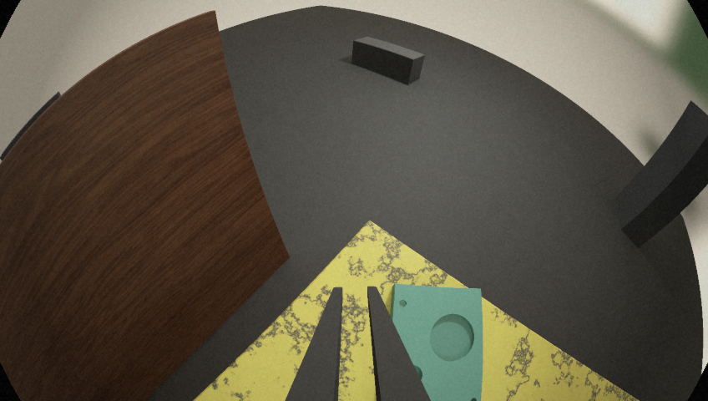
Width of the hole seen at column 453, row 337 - 2 inches
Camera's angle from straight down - 36°
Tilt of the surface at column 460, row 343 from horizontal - 0°
